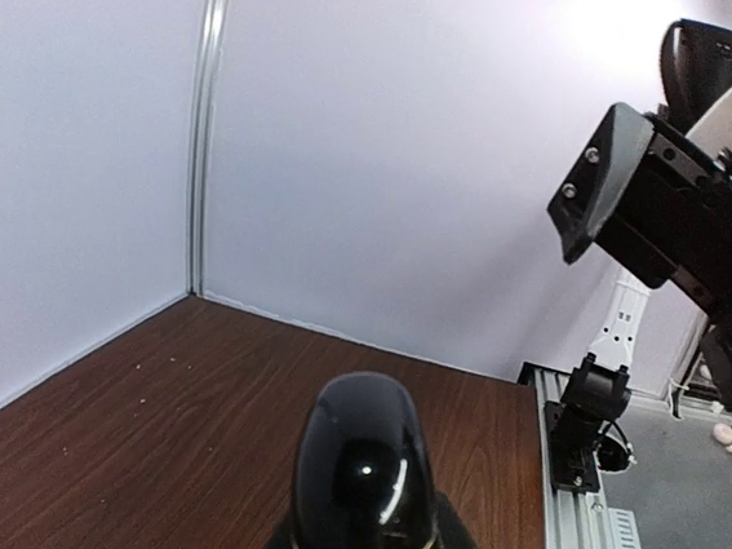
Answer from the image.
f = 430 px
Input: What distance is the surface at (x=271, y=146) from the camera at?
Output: About 78.2cm.
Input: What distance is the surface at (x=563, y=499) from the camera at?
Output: About 45.4cm.
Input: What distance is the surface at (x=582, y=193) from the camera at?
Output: About 17.6cm.
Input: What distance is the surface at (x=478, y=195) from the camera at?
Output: About 70.4cm.
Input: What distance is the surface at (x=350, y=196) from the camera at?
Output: About 76.8cm.
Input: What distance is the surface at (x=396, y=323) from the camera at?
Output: About 81.1cm.
